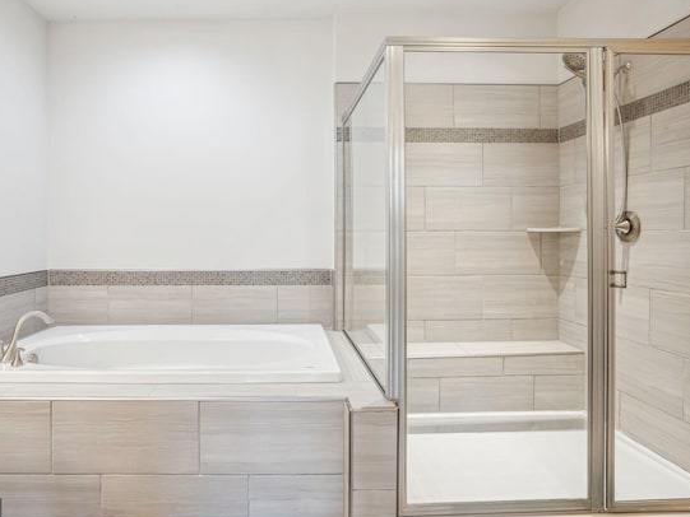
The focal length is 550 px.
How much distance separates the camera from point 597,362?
202 cm

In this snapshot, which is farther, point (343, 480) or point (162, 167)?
point (162, 167)

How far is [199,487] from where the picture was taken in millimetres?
2051

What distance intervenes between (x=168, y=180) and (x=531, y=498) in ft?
8.49

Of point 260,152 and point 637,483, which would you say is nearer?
point 637,483

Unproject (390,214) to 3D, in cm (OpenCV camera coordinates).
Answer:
(16, -16, 198)

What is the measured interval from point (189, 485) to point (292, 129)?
215 centimetres

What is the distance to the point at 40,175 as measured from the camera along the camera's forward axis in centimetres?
319

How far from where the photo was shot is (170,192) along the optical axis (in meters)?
3.34

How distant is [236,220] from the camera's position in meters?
3.38

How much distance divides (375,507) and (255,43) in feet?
8.89

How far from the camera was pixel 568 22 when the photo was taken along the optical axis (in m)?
3.23

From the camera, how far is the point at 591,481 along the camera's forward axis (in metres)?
2.04

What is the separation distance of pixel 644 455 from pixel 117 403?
1976 millimetres

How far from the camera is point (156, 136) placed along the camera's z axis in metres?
3.32

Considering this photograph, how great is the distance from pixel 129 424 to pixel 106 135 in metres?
1.99

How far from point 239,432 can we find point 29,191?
6.69 feet

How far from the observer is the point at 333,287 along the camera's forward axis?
11.2ft

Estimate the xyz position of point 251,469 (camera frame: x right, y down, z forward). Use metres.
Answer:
(-0.35, 0.80, 2.07)

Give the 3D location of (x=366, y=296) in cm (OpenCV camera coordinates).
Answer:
(10, 18, 258)
